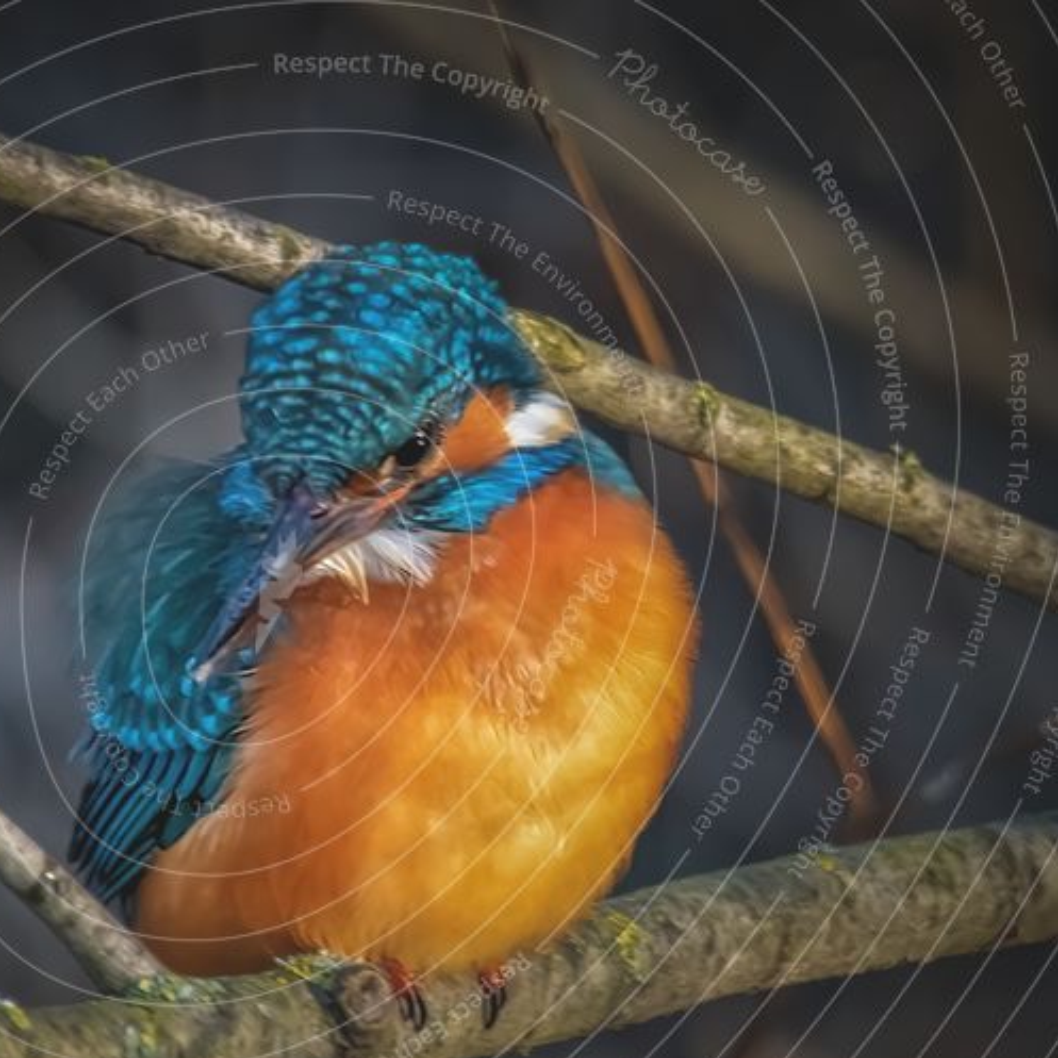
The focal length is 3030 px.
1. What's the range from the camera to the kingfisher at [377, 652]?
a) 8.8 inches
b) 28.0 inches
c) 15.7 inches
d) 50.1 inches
c
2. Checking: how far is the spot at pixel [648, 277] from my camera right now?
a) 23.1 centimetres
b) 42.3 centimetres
b
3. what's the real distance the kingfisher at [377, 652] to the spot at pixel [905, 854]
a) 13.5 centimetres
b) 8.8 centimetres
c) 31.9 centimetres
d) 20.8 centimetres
b
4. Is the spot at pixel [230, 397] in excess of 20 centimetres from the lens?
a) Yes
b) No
a
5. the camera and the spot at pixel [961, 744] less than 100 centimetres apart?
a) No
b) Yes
b
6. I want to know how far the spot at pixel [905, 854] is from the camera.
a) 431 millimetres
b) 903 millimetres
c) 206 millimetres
a
